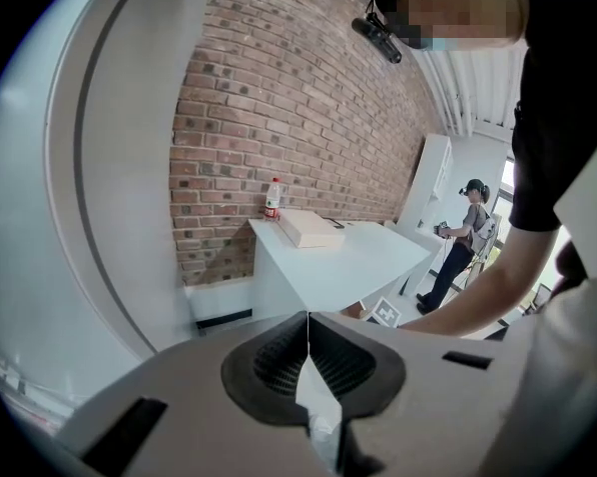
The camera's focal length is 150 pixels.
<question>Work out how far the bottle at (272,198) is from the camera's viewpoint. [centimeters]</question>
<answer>About 71.4 centimeters</answer>
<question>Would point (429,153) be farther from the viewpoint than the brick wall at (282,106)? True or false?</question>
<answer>True</answer>
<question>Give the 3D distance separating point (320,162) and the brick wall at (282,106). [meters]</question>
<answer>About 0.368 meters</answer>
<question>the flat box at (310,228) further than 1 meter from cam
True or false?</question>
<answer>False</answer>
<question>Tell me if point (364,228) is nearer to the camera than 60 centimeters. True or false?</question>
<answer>False</answer>
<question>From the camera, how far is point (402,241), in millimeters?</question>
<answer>About 1050 millimeters</answer>
